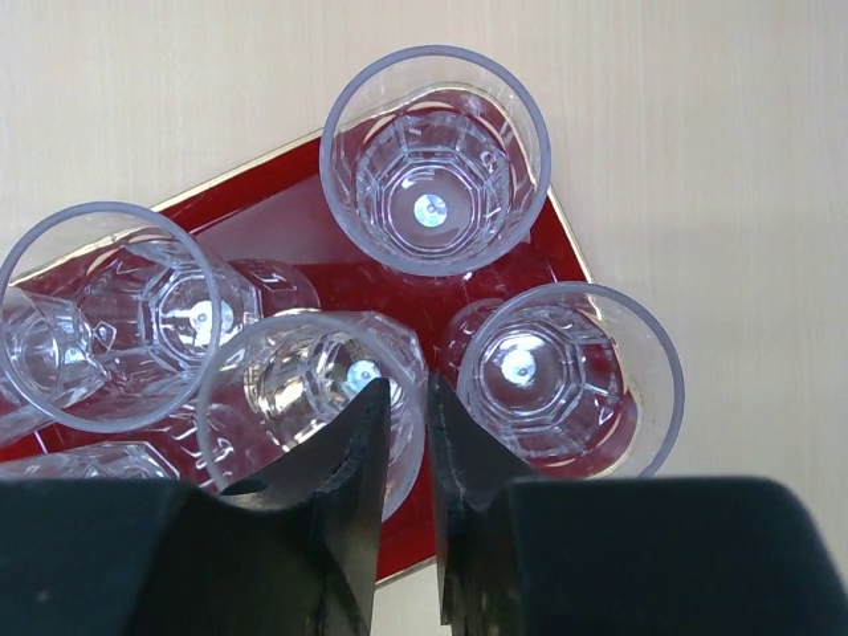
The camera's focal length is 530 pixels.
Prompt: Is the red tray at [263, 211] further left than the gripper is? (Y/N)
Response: Y

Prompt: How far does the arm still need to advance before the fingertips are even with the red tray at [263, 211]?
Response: The red tray at [263, 211] is 0.088 meters ahead.

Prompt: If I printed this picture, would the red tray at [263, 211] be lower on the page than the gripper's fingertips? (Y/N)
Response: N.

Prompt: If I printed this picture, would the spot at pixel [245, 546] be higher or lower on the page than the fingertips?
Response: In the picture, the spot at pixel [245, 546] appears lower than the fingertips.

